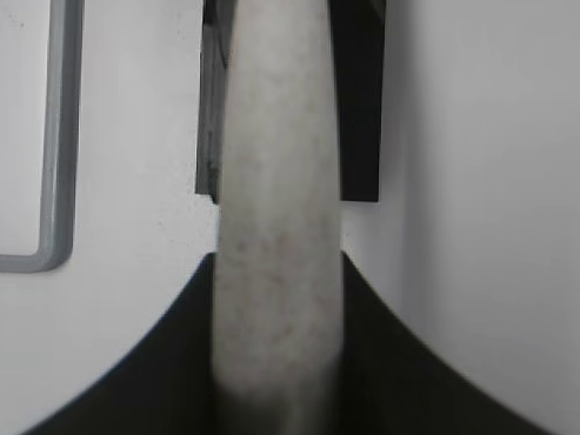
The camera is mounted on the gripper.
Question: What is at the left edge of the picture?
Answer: It is a grey strip with a rounded corner, like the edge of a frame or tray.

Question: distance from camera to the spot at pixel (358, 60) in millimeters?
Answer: 235 mm

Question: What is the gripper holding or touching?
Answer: A long, pale, mottled object

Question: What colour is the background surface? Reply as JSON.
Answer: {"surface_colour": "light grey"}

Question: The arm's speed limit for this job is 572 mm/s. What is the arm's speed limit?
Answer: The arm's speed limit is 572 mm/s.

